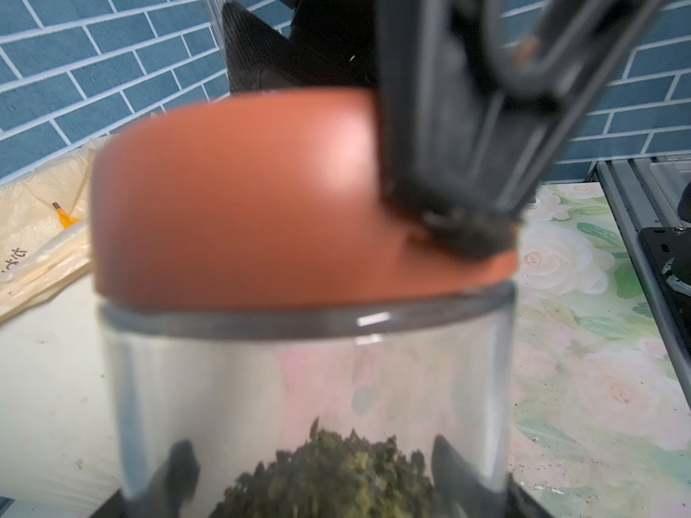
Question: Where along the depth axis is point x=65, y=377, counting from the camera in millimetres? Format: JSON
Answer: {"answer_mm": 117}

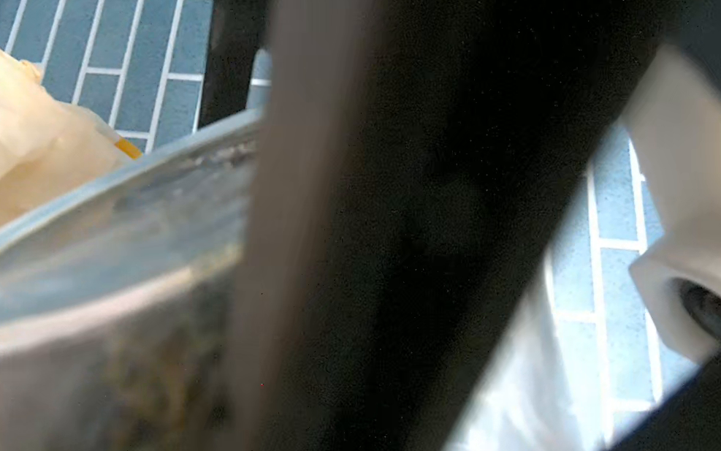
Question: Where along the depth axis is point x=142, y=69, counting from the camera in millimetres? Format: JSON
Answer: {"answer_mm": 519}

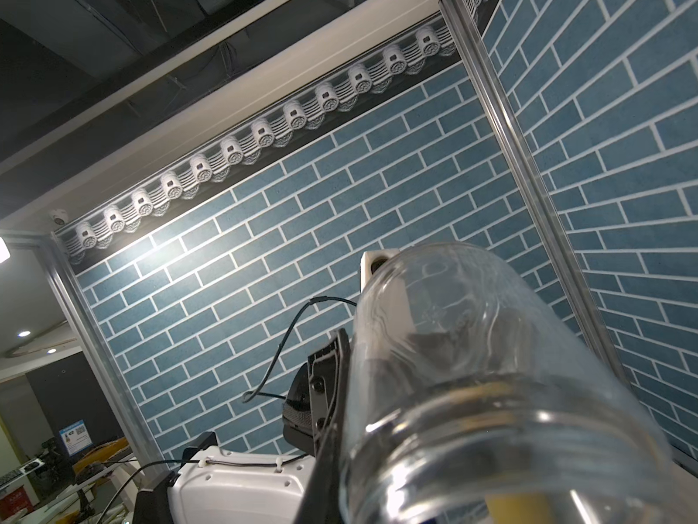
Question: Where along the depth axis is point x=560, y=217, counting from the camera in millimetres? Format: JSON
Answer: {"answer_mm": 615}

